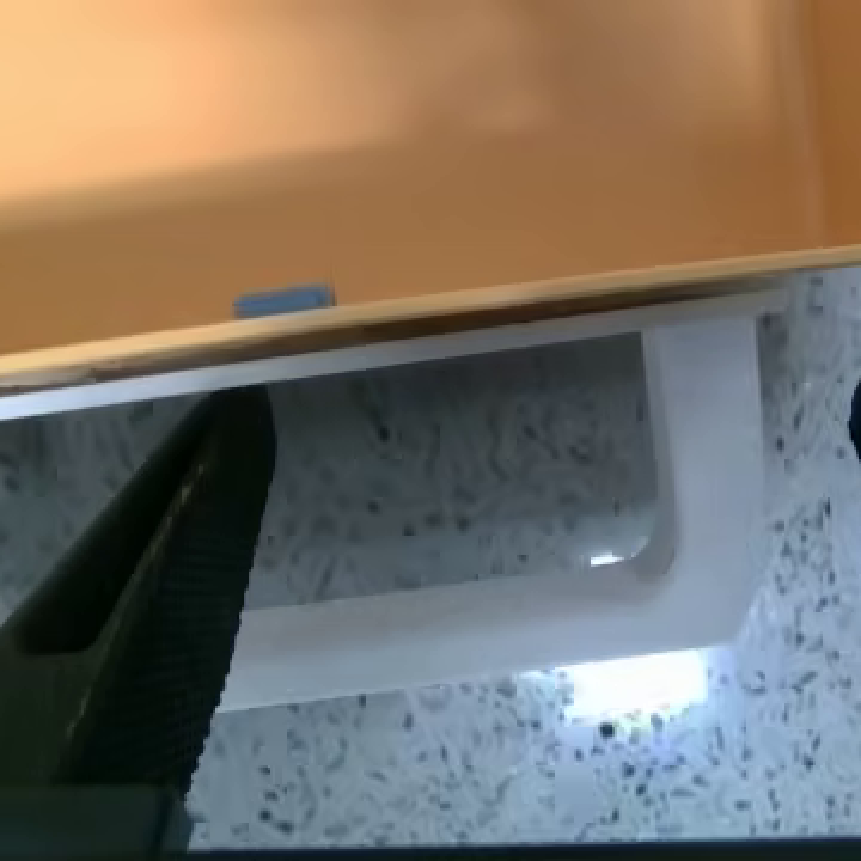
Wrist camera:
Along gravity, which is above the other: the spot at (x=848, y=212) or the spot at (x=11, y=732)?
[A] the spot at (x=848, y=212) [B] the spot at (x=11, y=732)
[B]
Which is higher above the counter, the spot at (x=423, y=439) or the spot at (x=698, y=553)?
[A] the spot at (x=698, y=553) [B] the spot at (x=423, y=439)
[A]
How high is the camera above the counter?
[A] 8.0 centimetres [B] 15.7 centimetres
[B]
